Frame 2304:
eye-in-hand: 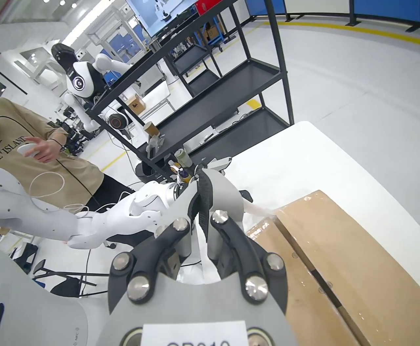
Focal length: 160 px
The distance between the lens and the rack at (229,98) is 756 mm.
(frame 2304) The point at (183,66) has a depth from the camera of 1457 mm.
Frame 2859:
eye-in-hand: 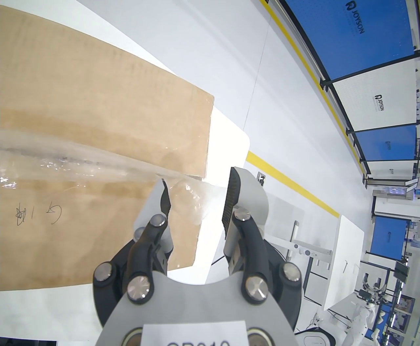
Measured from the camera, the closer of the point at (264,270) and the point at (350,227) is the point at (264,270).
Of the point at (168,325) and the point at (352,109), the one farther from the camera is the point at (352,109).
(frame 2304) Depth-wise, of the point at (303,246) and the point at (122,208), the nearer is the point at (303,246).
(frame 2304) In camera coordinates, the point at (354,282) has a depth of 225 mm.
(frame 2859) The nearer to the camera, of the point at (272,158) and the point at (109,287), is the point at (109,287).
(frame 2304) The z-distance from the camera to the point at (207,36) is 3027 mm.
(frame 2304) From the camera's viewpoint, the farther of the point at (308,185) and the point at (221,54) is the point at (221,54).
